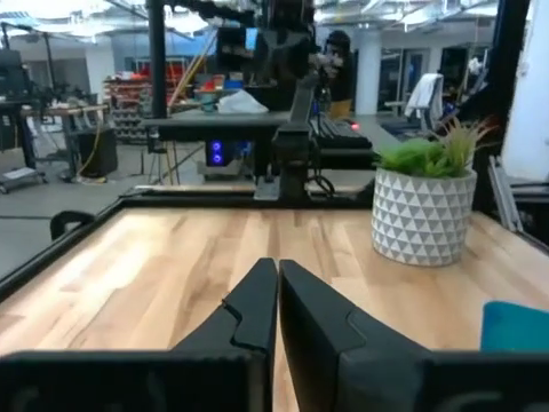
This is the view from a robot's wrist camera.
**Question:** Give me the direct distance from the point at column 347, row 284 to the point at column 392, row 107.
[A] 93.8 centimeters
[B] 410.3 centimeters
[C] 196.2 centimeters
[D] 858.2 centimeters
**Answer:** [B] 410.3 centimeters

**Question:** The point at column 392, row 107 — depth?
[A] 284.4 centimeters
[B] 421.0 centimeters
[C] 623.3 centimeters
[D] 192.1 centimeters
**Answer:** [B] 421.0 centimeters

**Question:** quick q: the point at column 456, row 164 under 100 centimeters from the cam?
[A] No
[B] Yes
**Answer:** [B] Yes

